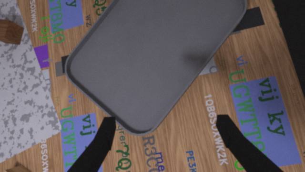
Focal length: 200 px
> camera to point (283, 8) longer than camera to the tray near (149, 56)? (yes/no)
yes
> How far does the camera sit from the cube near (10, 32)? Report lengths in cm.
34.0
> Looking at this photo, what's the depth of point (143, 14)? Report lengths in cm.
32.4
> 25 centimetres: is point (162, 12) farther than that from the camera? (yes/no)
yes
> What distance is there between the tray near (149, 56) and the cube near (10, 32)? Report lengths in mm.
239
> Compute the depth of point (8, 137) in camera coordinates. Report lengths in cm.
33.6
